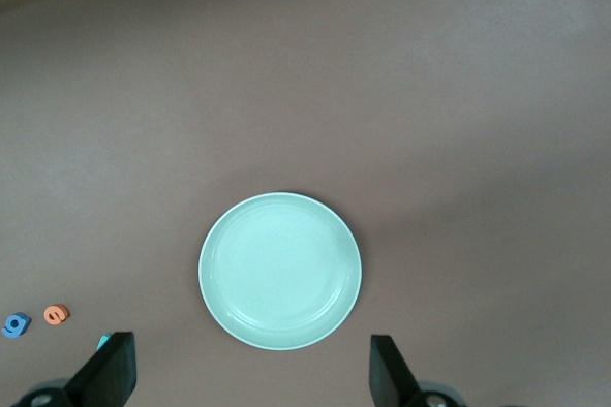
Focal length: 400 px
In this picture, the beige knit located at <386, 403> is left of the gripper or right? I don't see any beige knit in this image.
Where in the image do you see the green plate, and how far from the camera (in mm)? <280, 270>, 508 millimetres
